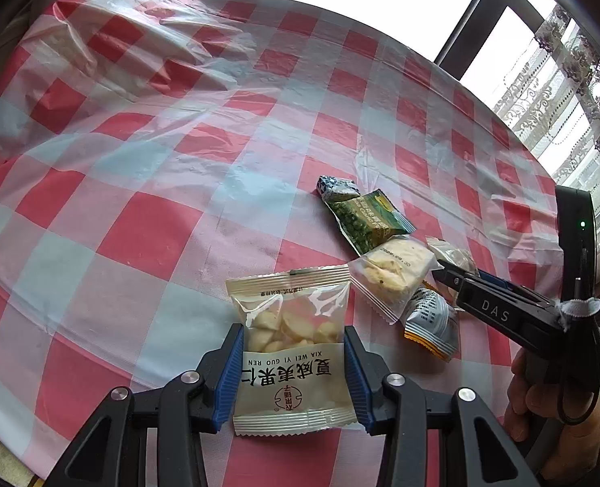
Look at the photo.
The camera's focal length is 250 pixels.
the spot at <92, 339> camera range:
4 inches
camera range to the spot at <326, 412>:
4 inches
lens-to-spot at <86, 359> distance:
3 inches
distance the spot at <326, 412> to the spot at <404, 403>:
2 inches
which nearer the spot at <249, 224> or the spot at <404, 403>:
the spot at <404, 403>
